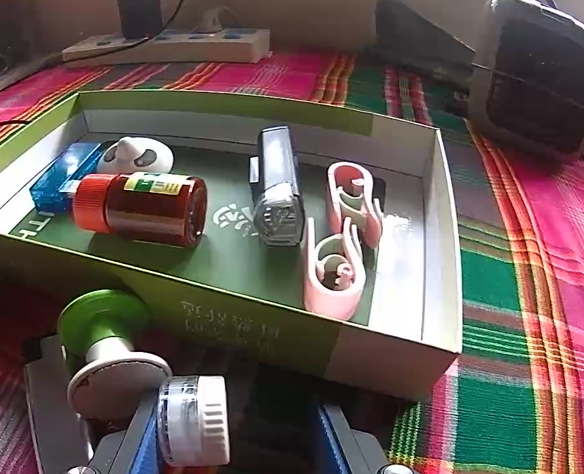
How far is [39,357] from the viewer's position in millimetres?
118

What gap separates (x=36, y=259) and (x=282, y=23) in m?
0.46

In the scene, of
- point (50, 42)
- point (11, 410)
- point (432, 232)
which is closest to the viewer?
point (11, 410)

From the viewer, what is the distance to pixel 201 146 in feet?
0.80

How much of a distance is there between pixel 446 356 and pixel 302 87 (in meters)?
0.30

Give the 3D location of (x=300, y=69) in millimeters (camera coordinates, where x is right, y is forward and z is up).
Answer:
(14, 393, 177)

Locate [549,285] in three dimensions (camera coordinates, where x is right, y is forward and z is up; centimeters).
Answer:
(14.1, 18.2, -1.9)

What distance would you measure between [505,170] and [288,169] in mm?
192

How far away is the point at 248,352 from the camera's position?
13.2cm

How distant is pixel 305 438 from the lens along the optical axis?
11.7 centimetres

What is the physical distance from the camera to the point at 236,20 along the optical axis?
0.47 m

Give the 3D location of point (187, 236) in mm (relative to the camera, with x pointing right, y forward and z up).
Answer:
(-43, 158, 1)

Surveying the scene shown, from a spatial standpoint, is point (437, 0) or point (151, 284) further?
point (437, 0)

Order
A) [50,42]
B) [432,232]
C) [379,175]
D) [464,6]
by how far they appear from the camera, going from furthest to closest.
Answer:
[50,42], [464,6], [379,175], [432,232]

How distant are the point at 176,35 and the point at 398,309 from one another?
1.348 ft

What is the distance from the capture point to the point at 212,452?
94 millimetres

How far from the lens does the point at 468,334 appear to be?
15.3 cm

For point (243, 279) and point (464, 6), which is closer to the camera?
point (243, 279)

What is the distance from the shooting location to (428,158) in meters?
0.22

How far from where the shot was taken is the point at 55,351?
0.394ft

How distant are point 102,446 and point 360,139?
0.20m

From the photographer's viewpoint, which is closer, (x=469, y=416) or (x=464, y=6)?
(x=469, y=416)

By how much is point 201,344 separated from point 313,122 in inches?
5.81
